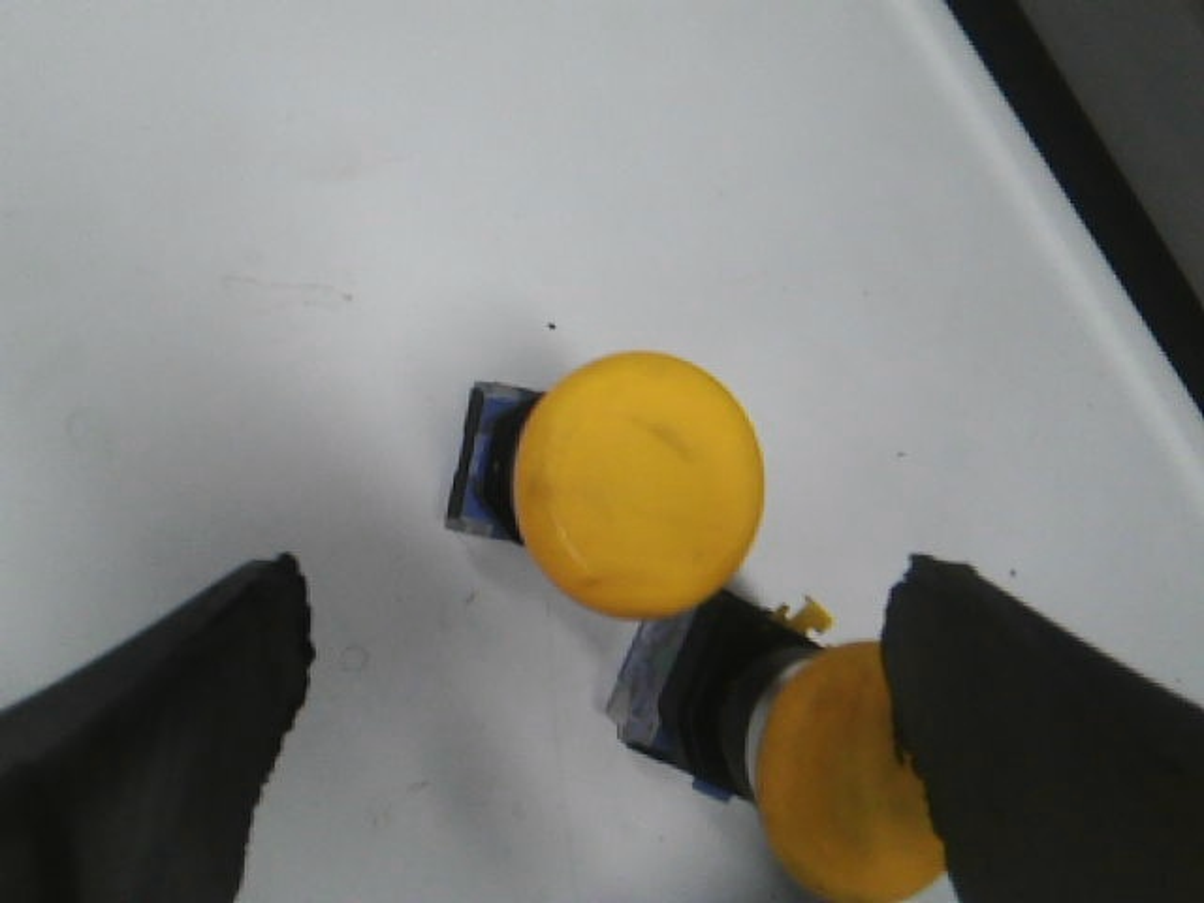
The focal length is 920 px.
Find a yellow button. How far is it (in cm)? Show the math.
Pixel: (636, 465)
Edges: (638, 352), (638, 616)
Size in the image = 616 − 352 = 264 px
True size ≈ 3.9 cm
Depth = focal length × true size ÷ size in the image = 920 × 3.9 ÷ 264 = 13.6 cm
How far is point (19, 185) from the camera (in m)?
0.177
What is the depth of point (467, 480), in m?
0.182
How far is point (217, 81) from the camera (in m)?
0.189
